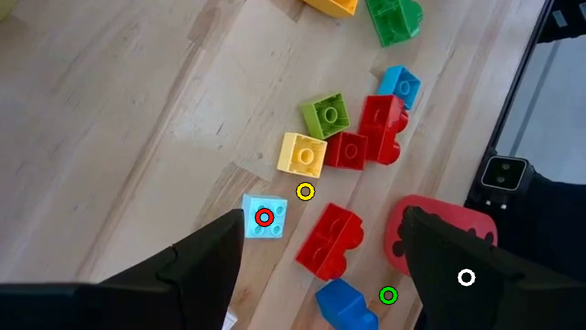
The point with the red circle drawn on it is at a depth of 23.4 cm.
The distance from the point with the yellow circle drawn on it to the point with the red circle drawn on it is 5.4 cm.
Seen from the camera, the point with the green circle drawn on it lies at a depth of 34.5 cm.
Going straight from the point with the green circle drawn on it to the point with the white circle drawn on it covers 31.0 cm.
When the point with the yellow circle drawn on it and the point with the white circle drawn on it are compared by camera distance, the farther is the point with the yellow circle drawn on it.
